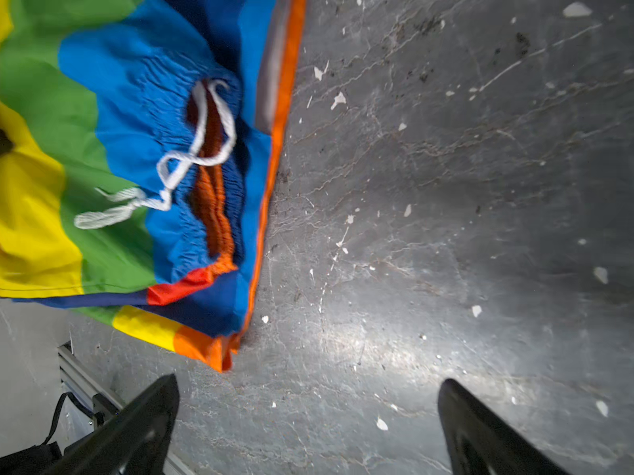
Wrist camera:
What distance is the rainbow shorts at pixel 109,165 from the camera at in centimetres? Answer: Around 19.5 cm
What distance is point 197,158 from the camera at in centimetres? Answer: Around 17.5 cm
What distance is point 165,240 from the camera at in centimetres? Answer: Around 21.4 cm
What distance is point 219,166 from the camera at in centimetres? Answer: Around 18.9 cm
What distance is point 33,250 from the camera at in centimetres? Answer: Around 21.4 cm
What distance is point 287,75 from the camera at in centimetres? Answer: Around 18.7 cm
